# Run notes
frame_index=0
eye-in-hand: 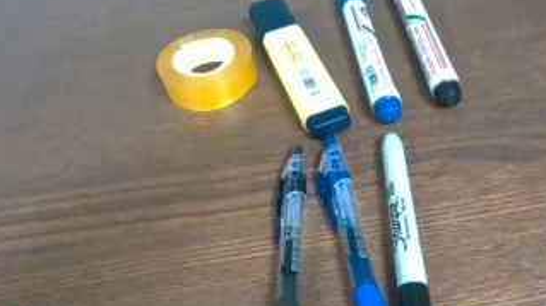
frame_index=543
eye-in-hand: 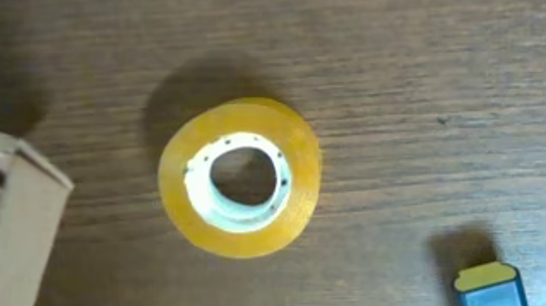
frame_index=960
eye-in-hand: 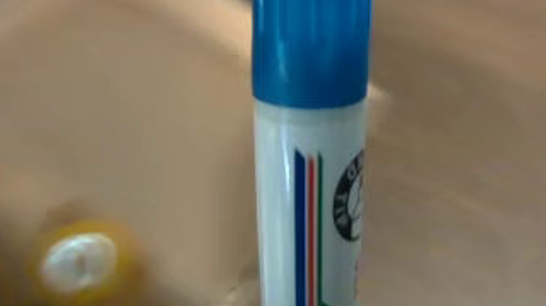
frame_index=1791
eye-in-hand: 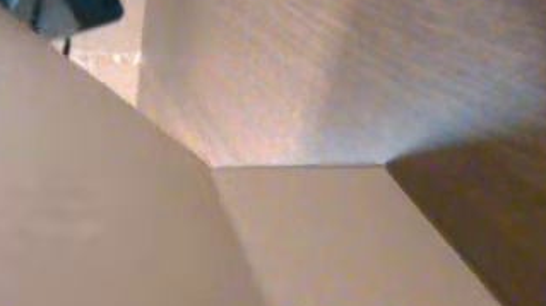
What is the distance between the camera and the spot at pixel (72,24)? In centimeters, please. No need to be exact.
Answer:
It's roughly 27 cm from the lens.
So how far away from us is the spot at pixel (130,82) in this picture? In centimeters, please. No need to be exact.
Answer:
The spot at pixel (130,82) sits about 94 cm away.
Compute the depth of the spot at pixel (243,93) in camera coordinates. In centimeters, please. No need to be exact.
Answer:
Depth: 50 cm.
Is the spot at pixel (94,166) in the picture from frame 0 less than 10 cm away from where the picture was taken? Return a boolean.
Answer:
false
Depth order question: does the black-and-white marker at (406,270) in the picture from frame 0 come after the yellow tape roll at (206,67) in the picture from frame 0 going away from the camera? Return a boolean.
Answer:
false
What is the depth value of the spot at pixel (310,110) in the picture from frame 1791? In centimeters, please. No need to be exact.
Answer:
Its depth is about 39 cm.
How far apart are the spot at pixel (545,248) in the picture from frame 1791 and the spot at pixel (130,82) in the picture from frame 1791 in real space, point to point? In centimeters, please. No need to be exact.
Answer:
I'd say 83 cm.
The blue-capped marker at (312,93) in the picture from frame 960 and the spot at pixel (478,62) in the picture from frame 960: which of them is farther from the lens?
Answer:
The spot at pixel (478,62) in the picture from frame 960, by depth.
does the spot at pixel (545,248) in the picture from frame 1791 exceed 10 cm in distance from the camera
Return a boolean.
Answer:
true
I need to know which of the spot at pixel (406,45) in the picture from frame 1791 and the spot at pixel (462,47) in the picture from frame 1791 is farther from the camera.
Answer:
That's the spot at pixel (406,45) in the picture from frame 1791.
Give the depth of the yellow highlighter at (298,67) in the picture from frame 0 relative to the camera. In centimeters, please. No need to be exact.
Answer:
It's about 31 cm away.
